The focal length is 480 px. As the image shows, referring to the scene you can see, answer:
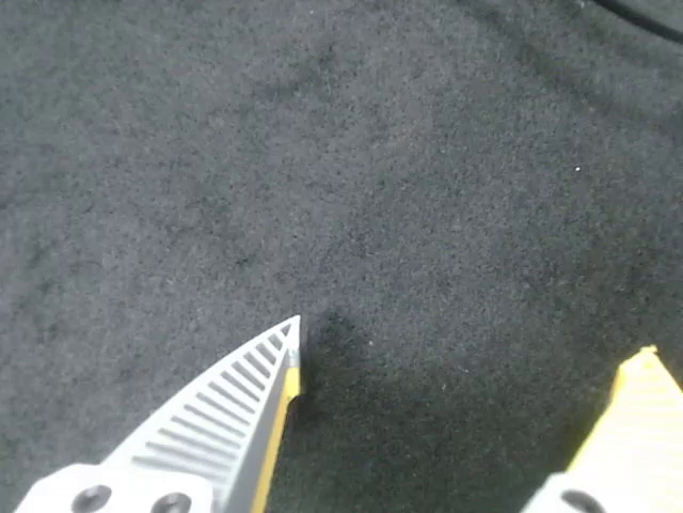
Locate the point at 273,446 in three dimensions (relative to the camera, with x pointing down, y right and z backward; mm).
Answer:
(40, -11, -99)

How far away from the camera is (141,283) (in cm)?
13.7

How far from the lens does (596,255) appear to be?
0.14 metres

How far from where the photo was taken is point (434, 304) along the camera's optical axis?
13.0cm

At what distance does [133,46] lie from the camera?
0.14 meters

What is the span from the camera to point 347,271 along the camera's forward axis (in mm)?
136

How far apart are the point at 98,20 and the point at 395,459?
147mm

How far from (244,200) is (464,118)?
68 mm

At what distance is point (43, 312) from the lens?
0.445ft

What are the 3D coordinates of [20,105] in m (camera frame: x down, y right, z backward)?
(-0.042, -0.089, -0.140)

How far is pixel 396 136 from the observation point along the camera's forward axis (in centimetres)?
14.0

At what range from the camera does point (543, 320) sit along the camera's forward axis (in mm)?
135

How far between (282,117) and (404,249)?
0.05 meters

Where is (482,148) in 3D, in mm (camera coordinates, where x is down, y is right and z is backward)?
(-29, 44, -140)

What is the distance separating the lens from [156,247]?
13.7 cm

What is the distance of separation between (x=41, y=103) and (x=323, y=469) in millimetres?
129

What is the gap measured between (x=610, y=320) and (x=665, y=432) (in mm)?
51
